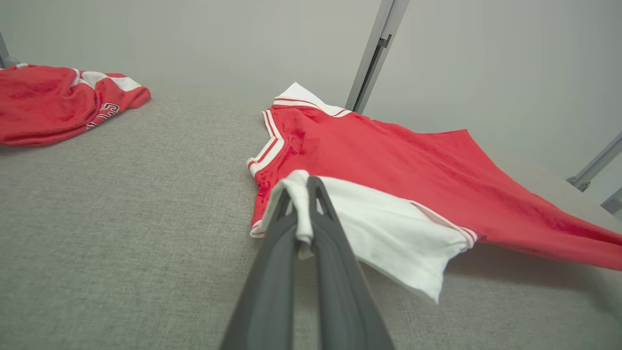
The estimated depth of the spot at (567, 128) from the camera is 0.840m.
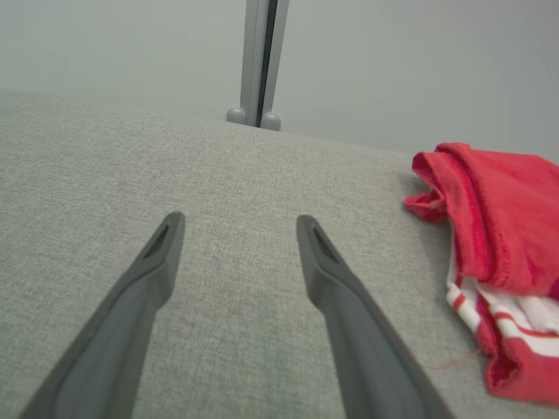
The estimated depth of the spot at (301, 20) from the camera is 0.447m.
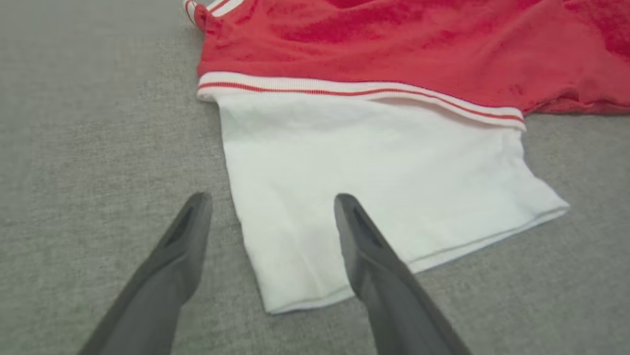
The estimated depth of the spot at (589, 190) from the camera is 0.169m.
